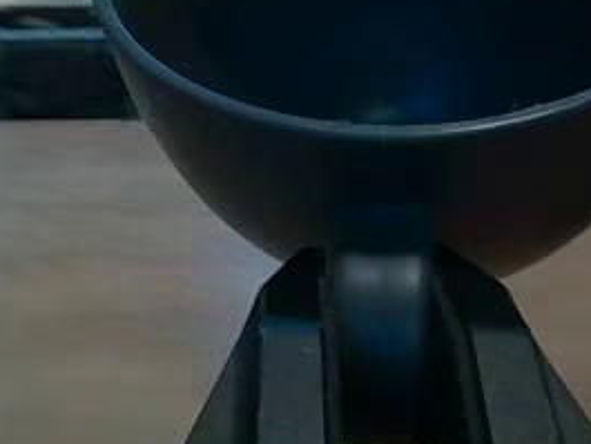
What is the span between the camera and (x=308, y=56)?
0.172m

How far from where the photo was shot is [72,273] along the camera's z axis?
388 millimetres

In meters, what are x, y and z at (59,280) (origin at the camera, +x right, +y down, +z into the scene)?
(-0.100, 0.024, 0.384)

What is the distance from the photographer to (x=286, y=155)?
105mm

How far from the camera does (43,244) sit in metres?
0.411

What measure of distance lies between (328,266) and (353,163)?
0.012 metres

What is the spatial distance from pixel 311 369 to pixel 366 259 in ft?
0.075

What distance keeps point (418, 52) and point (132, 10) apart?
62 millimetres

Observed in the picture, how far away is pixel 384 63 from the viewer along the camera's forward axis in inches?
6.84

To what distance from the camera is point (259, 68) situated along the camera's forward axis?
16.8 centimetres

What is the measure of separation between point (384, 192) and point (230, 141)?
0.019m

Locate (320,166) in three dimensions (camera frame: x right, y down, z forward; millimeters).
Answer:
(3, -7, 104)

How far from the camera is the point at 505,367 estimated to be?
82 mm

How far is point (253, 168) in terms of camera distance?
0.110 m

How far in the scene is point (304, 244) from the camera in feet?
0.395

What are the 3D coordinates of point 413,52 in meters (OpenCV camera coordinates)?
(0.023, -0.033, 0.173)
